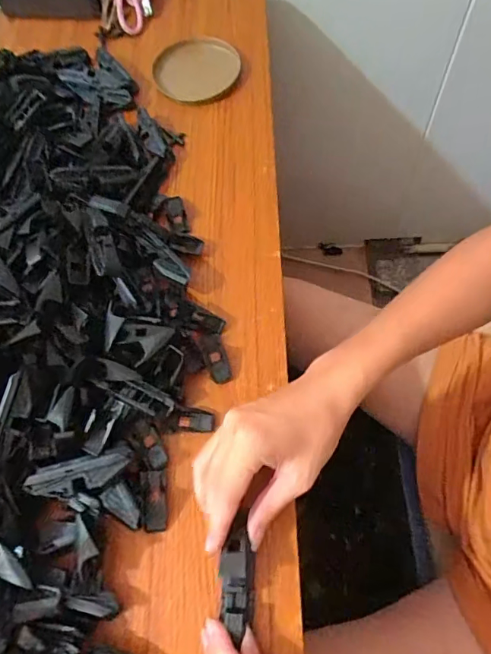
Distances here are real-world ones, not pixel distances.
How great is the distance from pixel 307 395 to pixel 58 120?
358mm

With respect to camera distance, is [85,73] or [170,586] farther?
[85,73]

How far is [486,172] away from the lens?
95.8cm

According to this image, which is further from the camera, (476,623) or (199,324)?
(476,623)

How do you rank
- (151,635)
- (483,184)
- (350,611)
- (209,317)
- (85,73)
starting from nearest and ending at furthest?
(151,635)
(209,317)
(85,73)
(350,611)
(483,184)

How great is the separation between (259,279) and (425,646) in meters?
0.37

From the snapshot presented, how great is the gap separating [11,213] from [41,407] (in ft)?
0.56

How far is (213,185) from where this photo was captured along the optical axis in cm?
46.3

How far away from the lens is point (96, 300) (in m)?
0.38

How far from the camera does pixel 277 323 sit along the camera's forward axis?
0.39 m

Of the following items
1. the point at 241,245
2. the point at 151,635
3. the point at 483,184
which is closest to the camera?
the point at 151,635

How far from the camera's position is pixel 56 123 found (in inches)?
17.60

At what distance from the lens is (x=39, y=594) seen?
0.30 metres

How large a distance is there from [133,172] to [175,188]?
0.04m

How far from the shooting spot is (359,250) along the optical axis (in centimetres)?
115.0

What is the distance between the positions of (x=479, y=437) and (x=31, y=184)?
0.52 meters

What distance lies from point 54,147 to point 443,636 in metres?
0.58

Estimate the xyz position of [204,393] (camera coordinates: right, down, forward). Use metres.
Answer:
(-0.032, 0.052, 0.376)

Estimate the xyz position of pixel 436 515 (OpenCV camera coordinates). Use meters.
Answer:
(0.228, 0.224, 0.567)

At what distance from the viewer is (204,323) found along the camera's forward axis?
0.39 meters

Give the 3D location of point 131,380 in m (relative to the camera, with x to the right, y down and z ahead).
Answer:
(-0.088, 0.041, 0.365)

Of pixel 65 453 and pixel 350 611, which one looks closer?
pixel 65 453

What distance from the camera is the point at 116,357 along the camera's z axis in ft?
1.20
